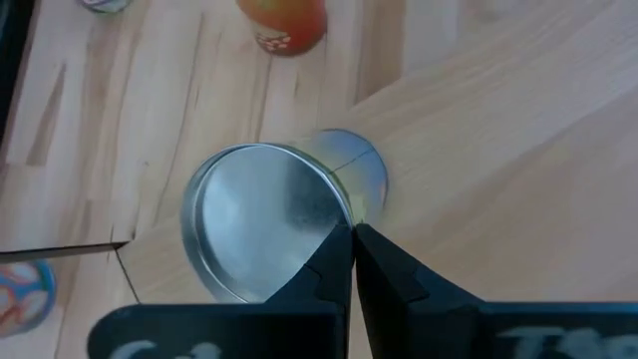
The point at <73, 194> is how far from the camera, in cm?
28.5cm
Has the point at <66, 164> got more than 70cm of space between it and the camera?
No
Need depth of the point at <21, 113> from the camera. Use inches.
11.9in
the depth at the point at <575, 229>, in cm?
19.6cm
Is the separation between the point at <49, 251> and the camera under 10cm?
No
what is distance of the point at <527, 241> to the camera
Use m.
0.198m
